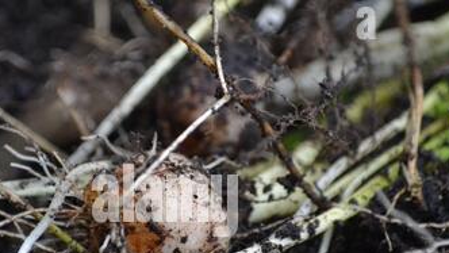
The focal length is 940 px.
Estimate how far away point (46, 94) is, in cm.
29.0
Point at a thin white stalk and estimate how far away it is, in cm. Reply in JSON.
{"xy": [30, 244], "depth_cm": 22.4}
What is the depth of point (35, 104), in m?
0.286
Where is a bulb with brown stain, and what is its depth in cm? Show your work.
Position in the image: (164, 218)
Endpoints: (85, 202), (229, 230)
Size in pixels = sqrt((229 - 85)^2 + (230 - 202)^2) = 147 px
Physical size: about 3.5 cm
Depth = focal length * physical size / size in pixels = 940 * 3.5 / 147 = 22.4 cm
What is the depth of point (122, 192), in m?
0.223
